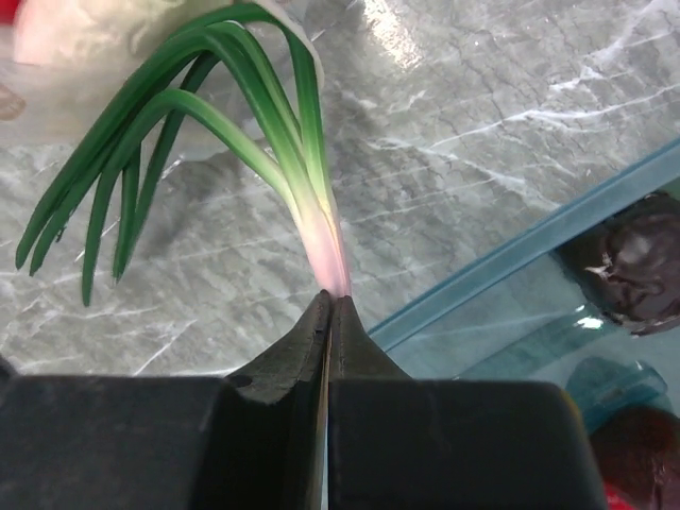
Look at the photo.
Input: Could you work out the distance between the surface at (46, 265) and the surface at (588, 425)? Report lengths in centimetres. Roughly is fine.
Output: About 35cm.
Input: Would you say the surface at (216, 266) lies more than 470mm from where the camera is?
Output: no
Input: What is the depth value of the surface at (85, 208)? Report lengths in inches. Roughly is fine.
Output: Somewhere near 10in.
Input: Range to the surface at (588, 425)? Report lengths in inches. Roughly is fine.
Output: 9in or so.
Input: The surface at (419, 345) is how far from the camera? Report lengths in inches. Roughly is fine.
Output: 10in.
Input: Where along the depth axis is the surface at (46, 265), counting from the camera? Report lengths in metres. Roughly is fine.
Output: Somewhere near 0.27m.
